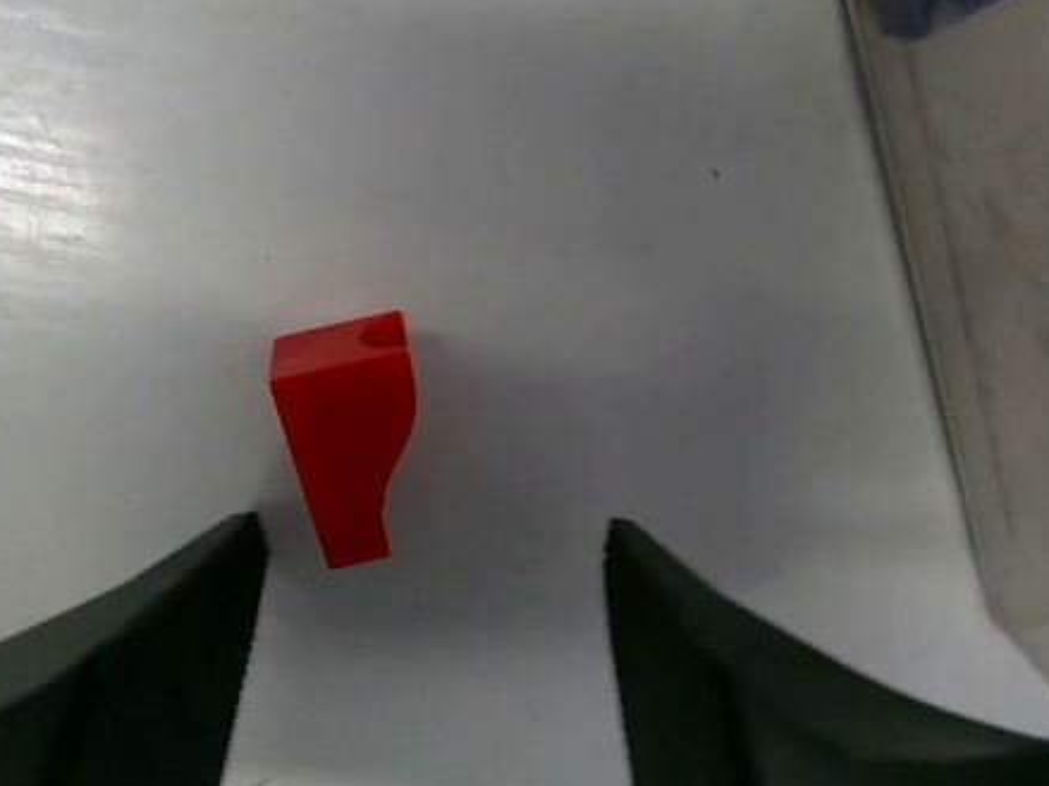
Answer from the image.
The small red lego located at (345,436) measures 1.7 cm across.
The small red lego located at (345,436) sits 12.8 cm from the camera.
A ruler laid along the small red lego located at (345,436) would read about 3.5 cm.
